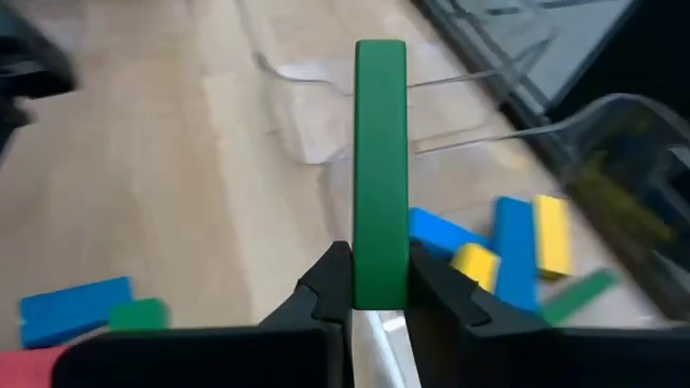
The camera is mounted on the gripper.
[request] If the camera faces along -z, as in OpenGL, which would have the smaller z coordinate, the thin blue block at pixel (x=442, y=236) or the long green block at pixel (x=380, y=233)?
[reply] the thin blue block
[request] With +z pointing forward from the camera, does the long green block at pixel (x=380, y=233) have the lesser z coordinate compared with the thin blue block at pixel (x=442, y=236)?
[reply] yes
